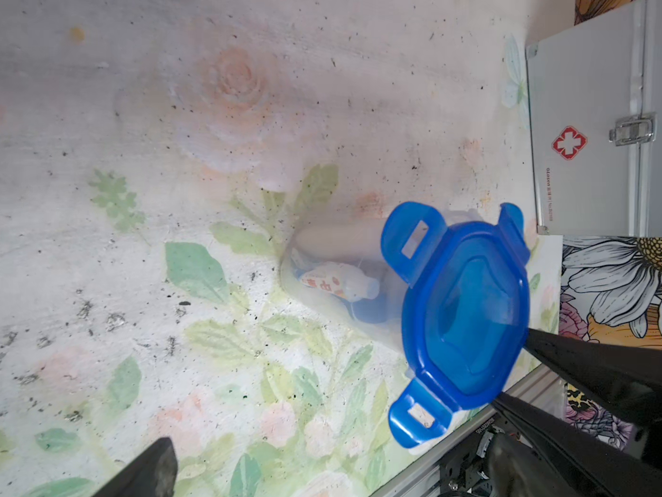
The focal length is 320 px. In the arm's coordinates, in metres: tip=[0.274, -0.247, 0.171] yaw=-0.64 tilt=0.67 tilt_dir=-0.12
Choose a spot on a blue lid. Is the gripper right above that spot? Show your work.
Blue lid: pixel (459, 264)
Going straight down, the gripper lands at: (209, 320)
Gap right in the picture ≈ 0.087 m
Gap up in the picture ≈ 0.046 m
Picture right, in the arm's axes = (cos(yaw), sin(yaw)) = (cos(-0.64), sin(-0.64)) = (0.802, -0.597)
Picture up, in the arm's axes = (-sin(yaw), cos(yaw)) = (0.597, 0.802)
Move = gap right · picture right + gap up · picture up = 0.087 · (0.802, -0.597) + 0.046 · (0.597, 0.802) = (0.097, -0.015) m
Goal = tip + move = (0.274, -0.247) + (0.097, -0.015) = (0.371, -0.262) m
Length of the move = √(0.097² + (-0.015)²) = 0.098 m
Lined up (within 0.02 m)? 0.098 ≥ 0.02, so no
